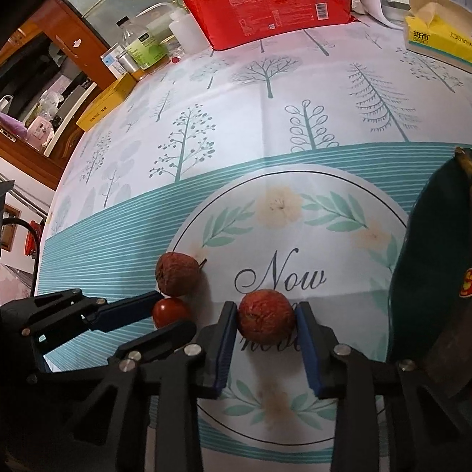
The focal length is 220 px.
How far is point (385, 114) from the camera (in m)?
0.148
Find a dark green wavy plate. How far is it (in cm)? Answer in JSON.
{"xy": [433, 259], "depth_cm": 9.3}
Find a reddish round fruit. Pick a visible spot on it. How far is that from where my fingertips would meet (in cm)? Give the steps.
Where the fingertips would meet: pixel (268, 310), depth ≈ 12.9 cm
Reddish round fruit: pixel (266, 320), depth ≈ 10.1 cm
Forward = object depth - fingertip depth = 10.1 - 12.9 = -2.8 cm
Right of the fingertips ≈ -0.1 cm
Down from the fingertips ≈ -0.3 cm
Total distance = √(forward² + right² + down²) = √((-2.8)² + (-0.1)² + (-0.3)²) = 2.8 cm
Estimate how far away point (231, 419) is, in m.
0.115
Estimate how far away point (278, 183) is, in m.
0.156
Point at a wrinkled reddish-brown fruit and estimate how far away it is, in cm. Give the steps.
Pixel: (177, 272)
Edge pixels: (178, 252), (178, 296)
Span in pixels = 296 - 252 = 44 px
Actual span ≈ 2.8 cm
Distance from the camera = focal length · actual span / span in pixels = 220 · 2.8 / 44 = 14.0 cm
